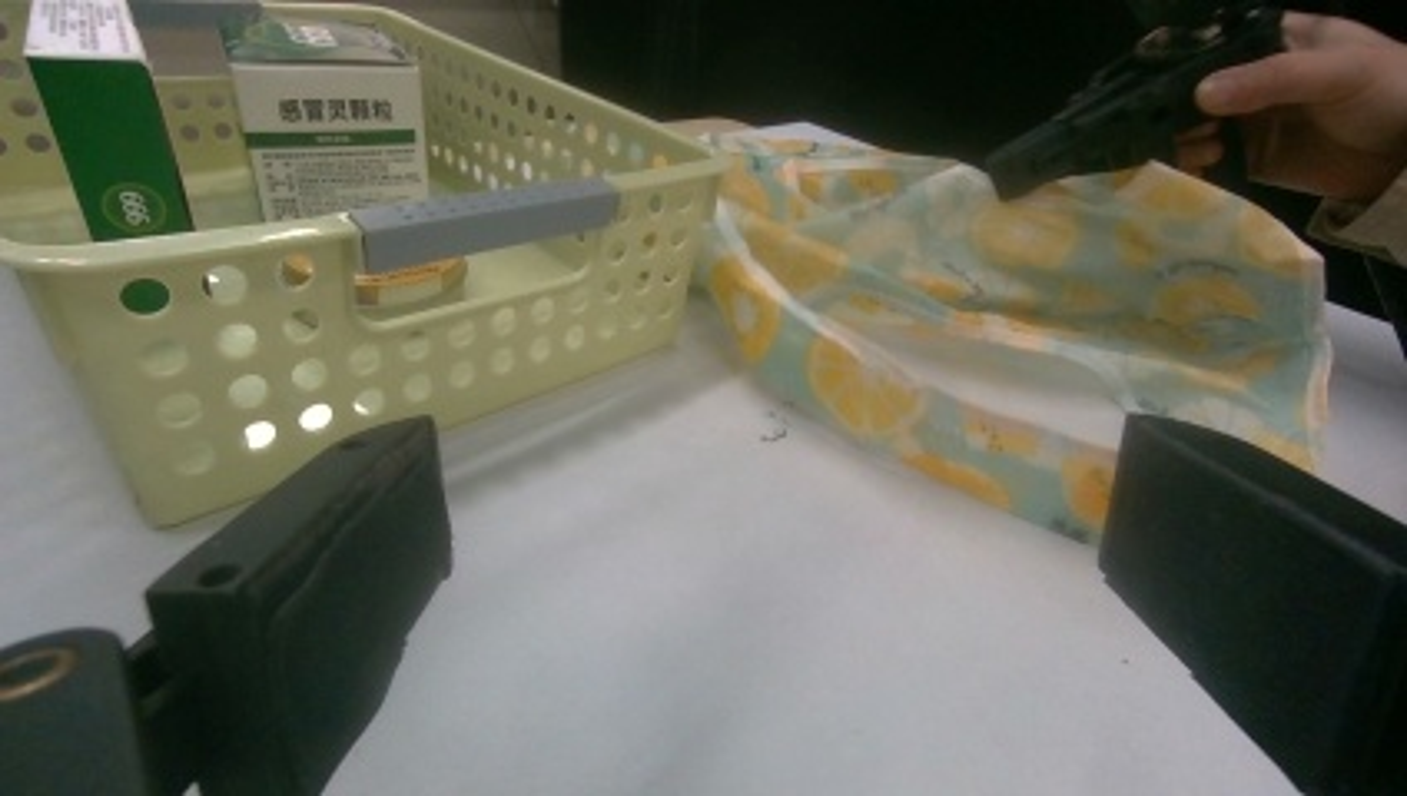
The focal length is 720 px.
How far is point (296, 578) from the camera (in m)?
0.061
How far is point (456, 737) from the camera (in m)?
0.158
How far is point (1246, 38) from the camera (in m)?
0.307
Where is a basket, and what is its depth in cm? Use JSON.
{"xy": [164, 283], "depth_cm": 15.4}
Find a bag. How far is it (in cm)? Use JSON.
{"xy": [1027, 250], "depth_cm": 36.0}
